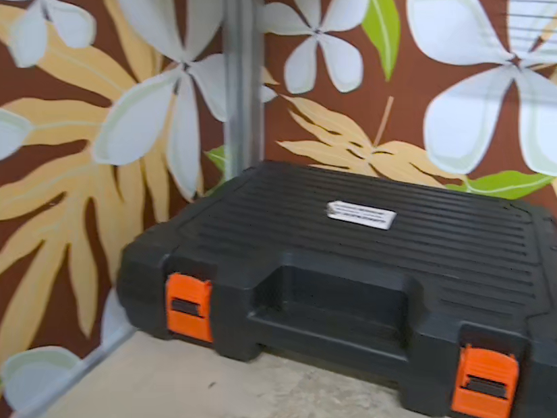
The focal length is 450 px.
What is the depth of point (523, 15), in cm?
47.9
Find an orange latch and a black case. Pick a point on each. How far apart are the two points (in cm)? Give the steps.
Orange latch: at (489, 369), depth ≈ 28.9 cm
Black case: at (368, 299), depth ≈ 34.4 cm
Offset across the image ≈ 8.1 cm
Depth offset = 34.4 − 28.9 = 5.5 cm
Total distance = √(offset across the image² + depth offset²) = √(8.1² + 5.5²) = 9.8 cm
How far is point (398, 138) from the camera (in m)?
0.560
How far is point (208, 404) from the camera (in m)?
0.324
